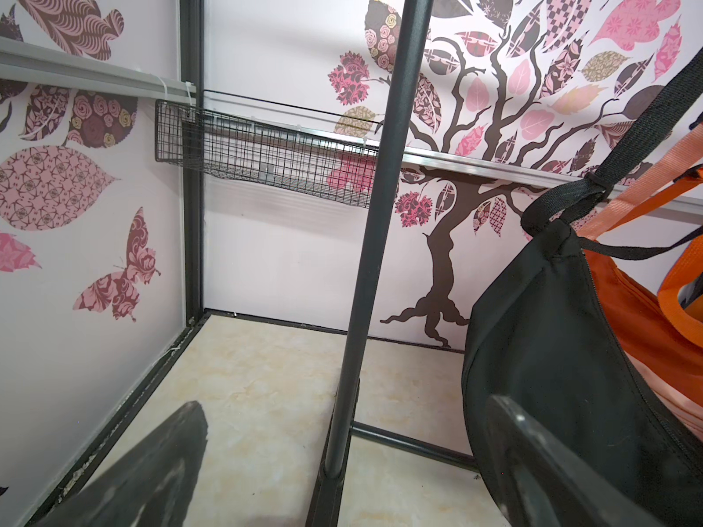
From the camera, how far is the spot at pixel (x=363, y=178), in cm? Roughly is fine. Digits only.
63

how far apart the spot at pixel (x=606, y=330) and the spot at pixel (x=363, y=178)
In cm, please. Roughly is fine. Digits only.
46

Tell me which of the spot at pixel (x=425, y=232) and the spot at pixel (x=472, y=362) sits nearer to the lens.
spot at pixel (x=472, y=362)

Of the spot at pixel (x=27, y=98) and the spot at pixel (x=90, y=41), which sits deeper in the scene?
spot at pixel (x=90, y=41)

